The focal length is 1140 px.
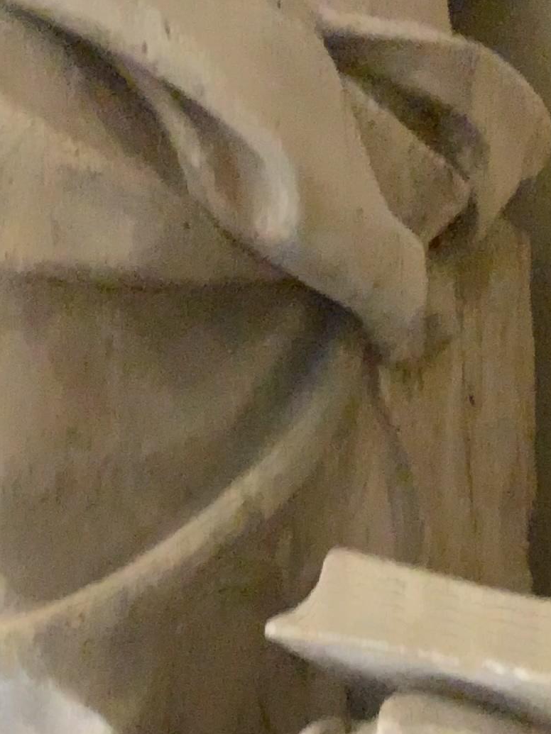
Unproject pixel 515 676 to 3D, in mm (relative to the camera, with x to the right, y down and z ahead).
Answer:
(204, 263, 943)

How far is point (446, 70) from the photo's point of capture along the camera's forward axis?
1382 millimetres

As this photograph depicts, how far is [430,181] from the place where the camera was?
4.61ft

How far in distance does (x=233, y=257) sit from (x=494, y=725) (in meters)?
0.56

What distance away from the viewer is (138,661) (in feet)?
3.70

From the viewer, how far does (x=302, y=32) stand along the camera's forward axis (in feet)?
4.34

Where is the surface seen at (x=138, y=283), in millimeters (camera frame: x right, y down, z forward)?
(-141, -85, 1197)

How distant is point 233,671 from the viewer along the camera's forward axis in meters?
1.28

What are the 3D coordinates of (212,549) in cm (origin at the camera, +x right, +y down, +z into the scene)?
(-6, 19, 117)

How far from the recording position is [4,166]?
1094mm

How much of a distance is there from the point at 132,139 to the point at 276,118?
0.48 ft

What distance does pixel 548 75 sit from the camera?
204 centimetres

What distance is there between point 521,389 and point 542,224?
1.56 ft

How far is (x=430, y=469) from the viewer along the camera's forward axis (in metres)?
1.48

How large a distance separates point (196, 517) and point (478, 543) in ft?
1.61

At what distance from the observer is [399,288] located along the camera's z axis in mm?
1292
